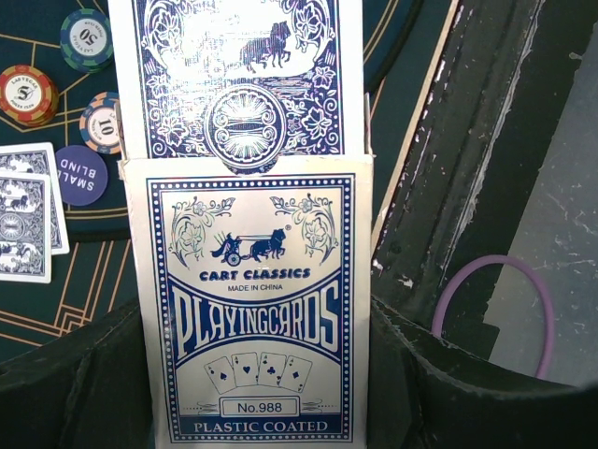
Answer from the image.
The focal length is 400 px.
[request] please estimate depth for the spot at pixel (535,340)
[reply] 0.362m
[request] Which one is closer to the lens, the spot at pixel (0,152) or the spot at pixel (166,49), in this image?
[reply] The spot at pixel (166,49)
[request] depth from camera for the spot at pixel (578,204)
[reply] 0.353m
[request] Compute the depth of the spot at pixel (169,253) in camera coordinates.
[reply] 0.104m
